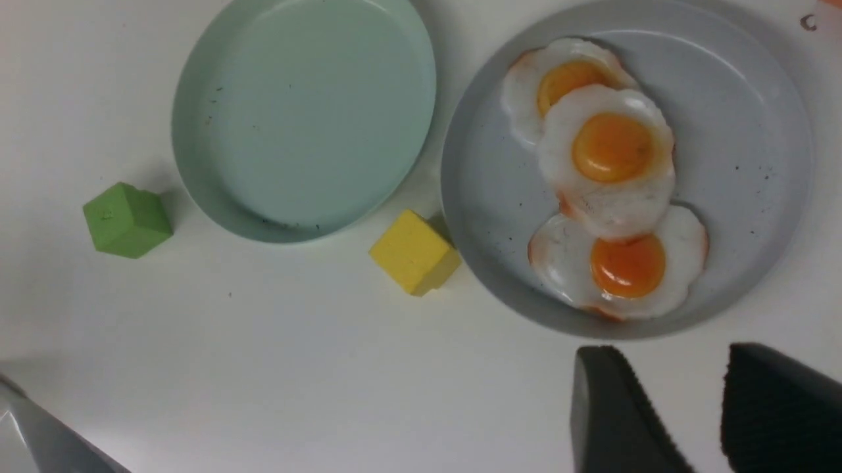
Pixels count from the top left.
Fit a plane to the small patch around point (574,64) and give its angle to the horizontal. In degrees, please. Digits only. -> 17
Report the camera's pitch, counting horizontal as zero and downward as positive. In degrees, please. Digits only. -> 69
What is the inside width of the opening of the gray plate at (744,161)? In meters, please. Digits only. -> 0.182
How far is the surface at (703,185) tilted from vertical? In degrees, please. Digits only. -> 89
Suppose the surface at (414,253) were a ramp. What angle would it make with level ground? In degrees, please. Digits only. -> 1
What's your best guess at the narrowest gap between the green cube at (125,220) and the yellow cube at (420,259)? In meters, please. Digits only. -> 0.158
